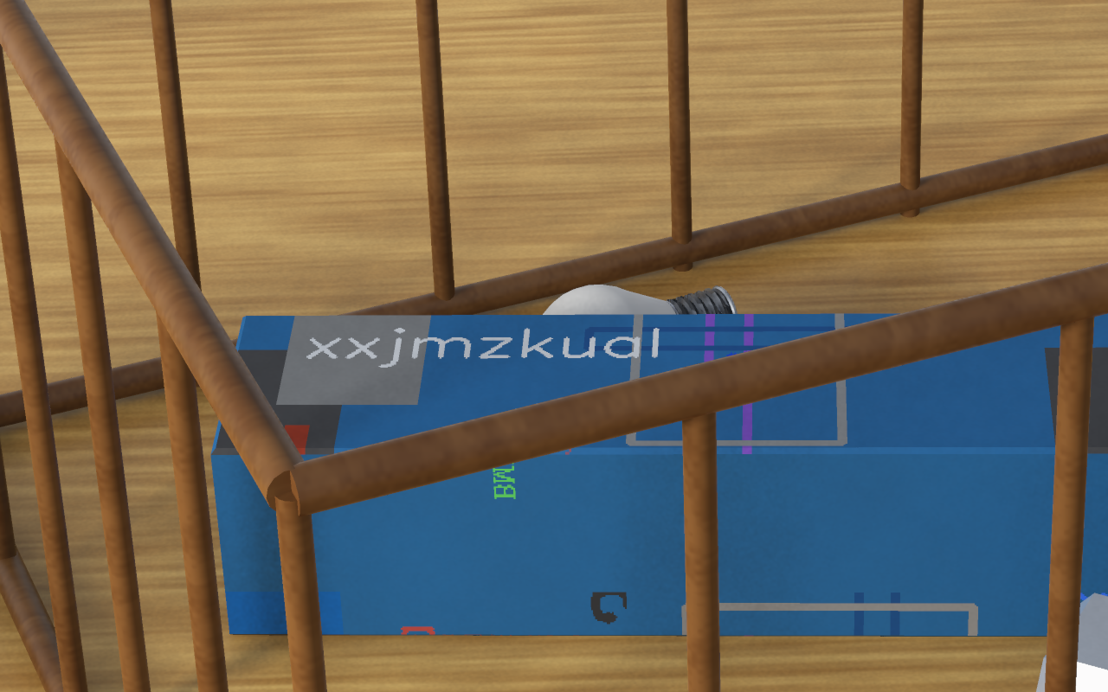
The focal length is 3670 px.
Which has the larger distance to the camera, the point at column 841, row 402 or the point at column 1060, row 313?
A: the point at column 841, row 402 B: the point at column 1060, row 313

A

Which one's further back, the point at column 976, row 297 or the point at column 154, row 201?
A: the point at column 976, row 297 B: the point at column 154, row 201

B

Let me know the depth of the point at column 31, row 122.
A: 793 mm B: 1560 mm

A

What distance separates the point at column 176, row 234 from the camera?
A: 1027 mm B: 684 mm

B

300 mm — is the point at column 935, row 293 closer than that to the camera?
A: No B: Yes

A

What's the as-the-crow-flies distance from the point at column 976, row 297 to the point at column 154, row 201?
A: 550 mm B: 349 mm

B

